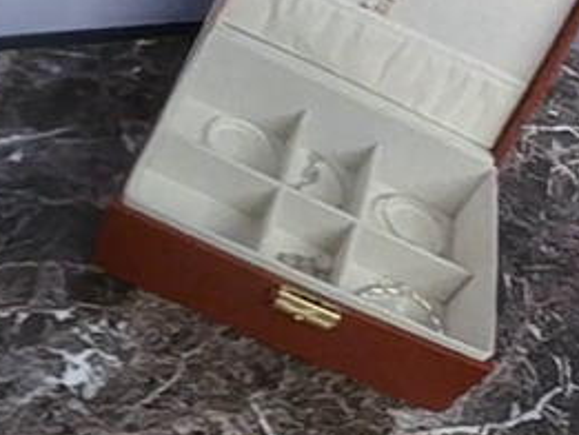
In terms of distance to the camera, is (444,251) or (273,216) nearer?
(273,216)

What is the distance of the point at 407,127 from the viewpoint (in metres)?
0.522

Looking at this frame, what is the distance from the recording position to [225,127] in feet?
1.728

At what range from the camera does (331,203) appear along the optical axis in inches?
20.66

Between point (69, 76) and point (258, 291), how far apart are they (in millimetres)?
217

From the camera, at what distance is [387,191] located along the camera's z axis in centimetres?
55.3

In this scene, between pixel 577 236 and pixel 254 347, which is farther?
pixel 577 236

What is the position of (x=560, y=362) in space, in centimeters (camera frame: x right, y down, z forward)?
(19.6, 10.7, 52.4)

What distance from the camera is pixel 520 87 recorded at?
51.7 centimetres

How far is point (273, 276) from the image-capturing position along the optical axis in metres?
0.397

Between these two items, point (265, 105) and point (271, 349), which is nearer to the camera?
point (271, 349)

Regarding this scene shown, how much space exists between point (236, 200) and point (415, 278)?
0.127m

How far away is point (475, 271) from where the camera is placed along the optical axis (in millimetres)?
481

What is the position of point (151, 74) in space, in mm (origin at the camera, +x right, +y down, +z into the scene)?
(-100, -104, 541)

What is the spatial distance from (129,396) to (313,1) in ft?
0.929

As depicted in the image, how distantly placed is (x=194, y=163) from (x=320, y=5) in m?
0.140

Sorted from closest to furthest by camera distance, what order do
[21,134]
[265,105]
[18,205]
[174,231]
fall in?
1. [174,231]
2. [18,205]
3. [21,134]
4. [265,105]

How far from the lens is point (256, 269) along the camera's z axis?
0.395 m

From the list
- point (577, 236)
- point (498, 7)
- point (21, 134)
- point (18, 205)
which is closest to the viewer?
point (18, 205)

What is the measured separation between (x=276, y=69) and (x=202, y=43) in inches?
2.15

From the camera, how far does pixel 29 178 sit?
44.0cm

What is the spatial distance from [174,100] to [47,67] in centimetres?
12.9

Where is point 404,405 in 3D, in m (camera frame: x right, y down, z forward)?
(0.071, 0.114, 0.451)
